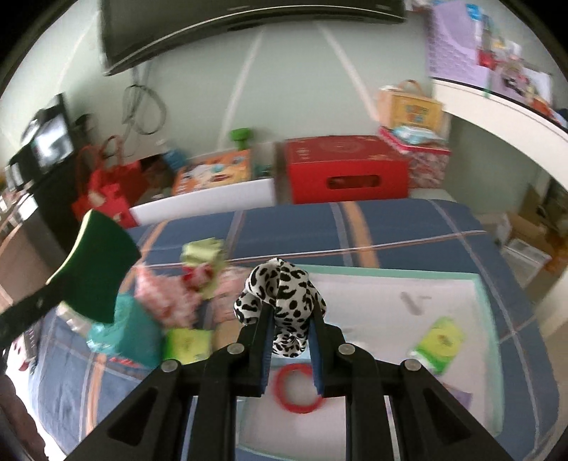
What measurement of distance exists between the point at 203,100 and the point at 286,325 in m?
0.76

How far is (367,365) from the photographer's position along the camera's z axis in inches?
2.62

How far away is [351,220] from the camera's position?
39.4cm

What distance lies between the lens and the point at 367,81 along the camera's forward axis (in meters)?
0.53

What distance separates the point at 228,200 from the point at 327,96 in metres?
0.48

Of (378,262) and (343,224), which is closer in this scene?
(378,262)

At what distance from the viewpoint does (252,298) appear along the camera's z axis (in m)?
0.12

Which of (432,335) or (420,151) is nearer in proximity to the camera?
(432,335)

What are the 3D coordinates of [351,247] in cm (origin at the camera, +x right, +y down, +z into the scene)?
(10.3, -0.5, 34.3)

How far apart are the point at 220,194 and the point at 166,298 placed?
30.5 centimetres

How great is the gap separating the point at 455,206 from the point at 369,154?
0.883ft

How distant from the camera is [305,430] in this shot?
166 millimetres

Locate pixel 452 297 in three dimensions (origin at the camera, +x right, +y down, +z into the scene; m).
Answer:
(0.234, 0.067, 0.240)

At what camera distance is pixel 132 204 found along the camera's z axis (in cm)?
50.7

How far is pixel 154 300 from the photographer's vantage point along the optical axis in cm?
24.1

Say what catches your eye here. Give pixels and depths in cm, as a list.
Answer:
- pink cloths (167,298): 24.8 cm

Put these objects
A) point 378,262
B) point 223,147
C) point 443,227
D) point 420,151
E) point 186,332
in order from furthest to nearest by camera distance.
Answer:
1. point 223,147
2. point 420,151
3. point 443,227
4. point 378,262
5. point 186,332

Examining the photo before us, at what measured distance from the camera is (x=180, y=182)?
0.57 m
